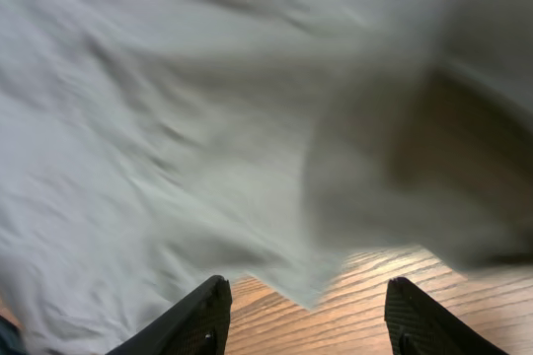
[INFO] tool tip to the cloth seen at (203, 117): 15.8 centimeters.
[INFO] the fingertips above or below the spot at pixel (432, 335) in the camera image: Above.
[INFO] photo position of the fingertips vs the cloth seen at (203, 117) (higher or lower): Lower.
